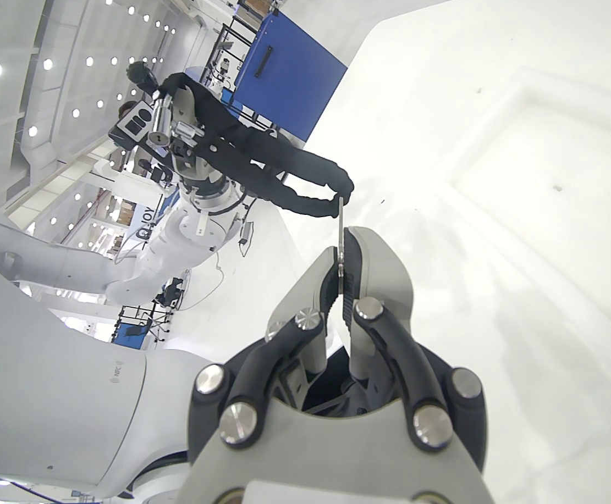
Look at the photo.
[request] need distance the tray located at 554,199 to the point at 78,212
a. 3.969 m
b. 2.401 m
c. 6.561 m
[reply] c. 6.561 m
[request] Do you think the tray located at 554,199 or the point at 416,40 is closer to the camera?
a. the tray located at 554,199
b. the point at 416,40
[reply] a. the tray located at 554,199
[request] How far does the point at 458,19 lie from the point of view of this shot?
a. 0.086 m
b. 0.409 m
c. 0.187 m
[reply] b. 0.409 m
